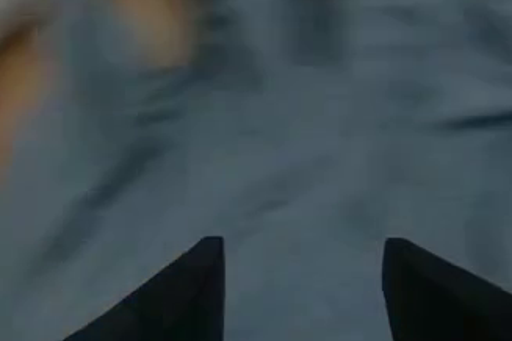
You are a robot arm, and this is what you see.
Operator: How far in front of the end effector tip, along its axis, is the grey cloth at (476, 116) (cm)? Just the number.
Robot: 14.2
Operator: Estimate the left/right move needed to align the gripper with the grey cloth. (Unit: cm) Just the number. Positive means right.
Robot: 9.0
